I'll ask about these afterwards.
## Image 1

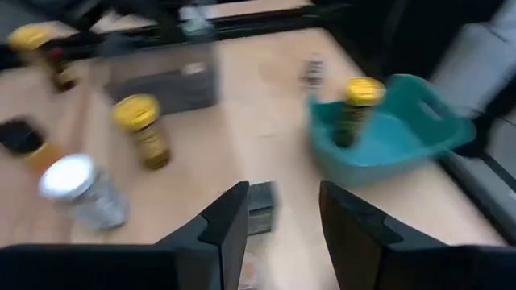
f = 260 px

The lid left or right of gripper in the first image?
left

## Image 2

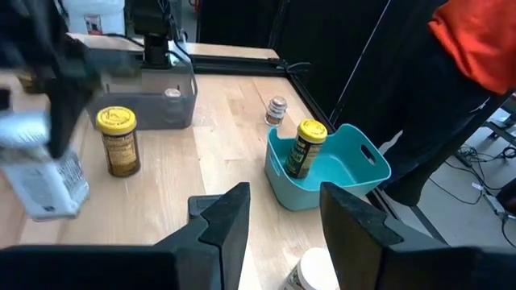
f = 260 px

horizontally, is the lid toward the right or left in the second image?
left

